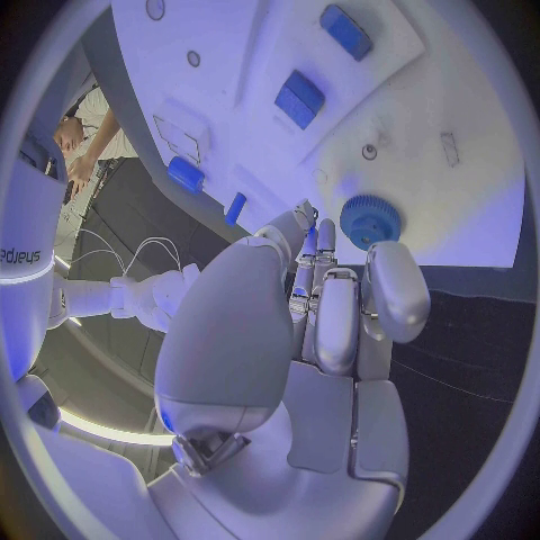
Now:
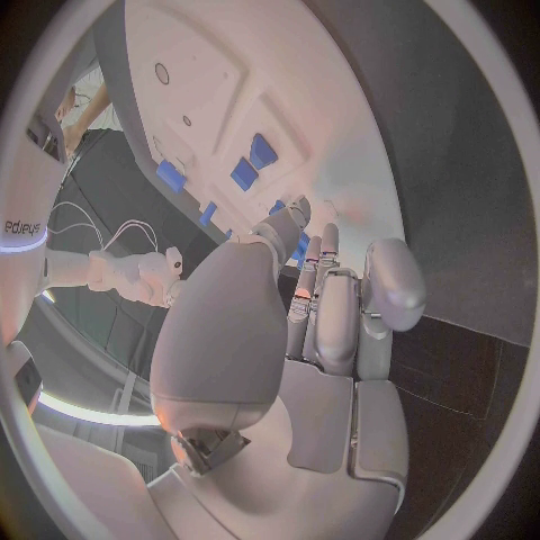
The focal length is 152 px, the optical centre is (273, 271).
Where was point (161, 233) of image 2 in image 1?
[187, 251]
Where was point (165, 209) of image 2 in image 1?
[190, 227]
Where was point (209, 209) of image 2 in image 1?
[235, 206]
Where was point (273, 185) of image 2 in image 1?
[345, 128]
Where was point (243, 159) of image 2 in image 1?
[294, 81]
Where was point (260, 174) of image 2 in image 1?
[326, 105]
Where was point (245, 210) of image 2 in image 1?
[288, 194]
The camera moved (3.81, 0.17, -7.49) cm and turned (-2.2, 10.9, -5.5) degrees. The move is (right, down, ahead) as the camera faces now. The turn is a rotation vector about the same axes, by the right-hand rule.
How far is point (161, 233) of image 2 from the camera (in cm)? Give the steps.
Match in image 1: (187, 251)
Lens distortion: too large to triangulate
Depth by eye ≈ 102.6 cm
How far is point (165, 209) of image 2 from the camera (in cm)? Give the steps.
Match in image 1: (190, 227)
Lens distortion: too large to triangulate
Depth by eye ≈ 103.6 cm
